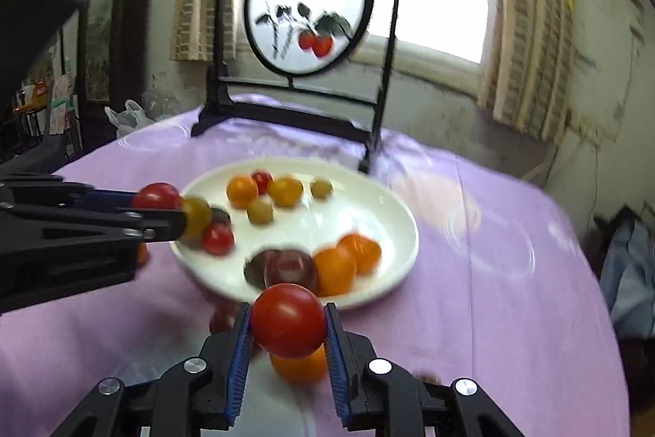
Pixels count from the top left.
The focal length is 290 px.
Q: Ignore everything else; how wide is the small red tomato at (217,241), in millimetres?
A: Around 30 millimetres.
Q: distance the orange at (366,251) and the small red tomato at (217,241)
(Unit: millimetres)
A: Around 133 millimetres.
